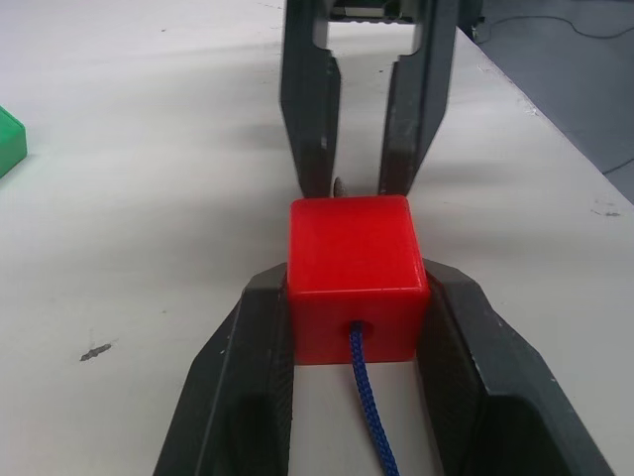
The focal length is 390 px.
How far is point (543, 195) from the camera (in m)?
0.133
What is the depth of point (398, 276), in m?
0.078
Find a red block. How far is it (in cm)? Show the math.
Location: (355, 262)
Edge pixels: (288, 282), (425, 276)
Size in pixels = √((425 - 288)² + (282 - 276)²) = 137 px
True size ≈ 2.8 cm
Distance = focal length · true size / size in pixels = 390 · 2.8 / 137 = 8.0 cm
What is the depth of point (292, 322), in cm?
8.1
